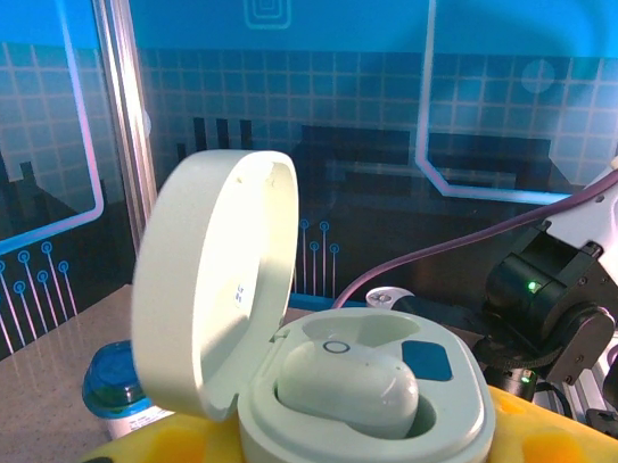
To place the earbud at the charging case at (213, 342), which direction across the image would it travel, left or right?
left

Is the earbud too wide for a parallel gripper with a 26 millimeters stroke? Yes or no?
no

